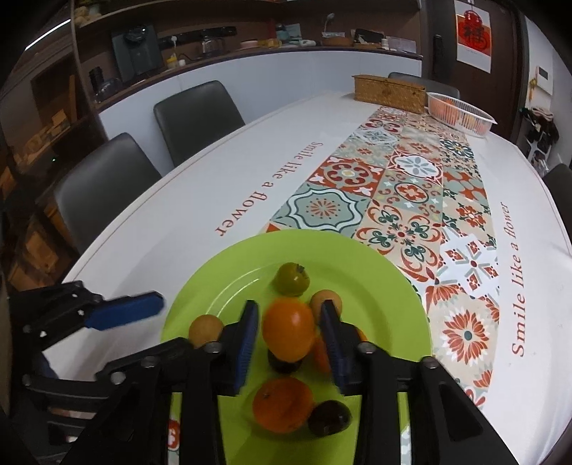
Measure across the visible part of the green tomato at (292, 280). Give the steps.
Real span: about 2.8 cm
Endpoints: (276, 272), (307, 288)
Apparent span = sqrt((307 - 276)^2 + (288 - 272)^2) = 35 px
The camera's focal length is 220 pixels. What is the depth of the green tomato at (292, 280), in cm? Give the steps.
Depth = focal length * real span / apparent span = 220 * 2.8 / 35 = 17.6 cm
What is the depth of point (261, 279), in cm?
20.1
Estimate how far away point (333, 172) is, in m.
0.32
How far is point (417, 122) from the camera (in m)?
0.48
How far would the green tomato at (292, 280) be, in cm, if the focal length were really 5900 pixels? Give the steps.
Depth = focal length * real span / apparent span = 5900 * 2.8 / 35 = 472.0 cm
